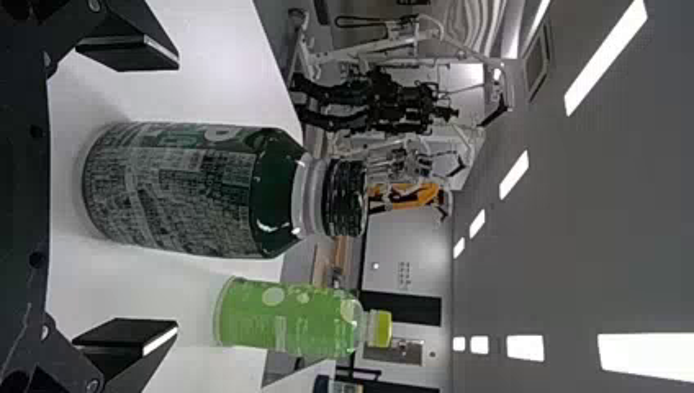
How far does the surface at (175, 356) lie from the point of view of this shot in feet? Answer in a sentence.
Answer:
The surface at (175, 356) sits about 0.8 ft away.
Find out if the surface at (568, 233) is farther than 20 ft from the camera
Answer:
Nope
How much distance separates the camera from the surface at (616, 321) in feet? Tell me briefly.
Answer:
8.5 ft from the camera.
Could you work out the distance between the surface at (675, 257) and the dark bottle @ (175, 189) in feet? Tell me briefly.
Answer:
Just about 9.4 ft.
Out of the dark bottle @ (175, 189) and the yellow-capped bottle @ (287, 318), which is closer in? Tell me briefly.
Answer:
the dark bottle
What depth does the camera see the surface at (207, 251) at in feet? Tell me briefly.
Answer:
Around 0.6 ft.
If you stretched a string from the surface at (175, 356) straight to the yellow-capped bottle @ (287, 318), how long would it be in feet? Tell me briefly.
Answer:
~0.3 ft
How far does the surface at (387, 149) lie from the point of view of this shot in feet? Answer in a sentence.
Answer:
Its depth is about 12.7 ft.
